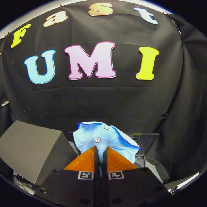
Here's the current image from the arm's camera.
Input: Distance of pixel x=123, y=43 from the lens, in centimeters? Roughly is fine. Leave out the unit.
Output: 54
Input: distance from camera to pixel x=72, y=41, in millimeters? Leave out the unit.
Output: 523
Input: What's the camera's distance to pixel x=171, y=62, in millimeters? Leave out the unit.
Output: 567
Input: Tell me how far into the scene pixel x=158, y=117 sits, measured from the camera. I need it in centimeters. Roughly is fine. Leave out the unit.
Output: 85
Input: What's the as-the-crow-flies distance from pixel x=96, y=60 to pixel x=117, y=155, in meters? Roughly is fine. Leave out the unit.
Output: 0.67
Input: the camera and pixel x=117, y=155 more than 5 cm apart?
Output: Yes.
